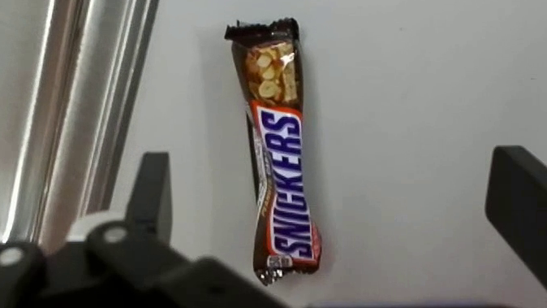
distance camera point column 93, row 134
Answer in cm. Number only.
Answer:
29.3
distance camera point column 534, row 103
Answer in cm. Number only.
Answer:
30.3
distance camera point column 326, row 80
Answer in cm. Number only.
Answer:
29.2
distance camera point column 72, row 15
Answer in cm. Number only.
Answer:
34.5
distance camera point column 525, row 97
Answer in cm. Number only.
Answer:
30.1
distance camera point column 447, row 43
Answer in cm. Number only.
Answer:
28.9
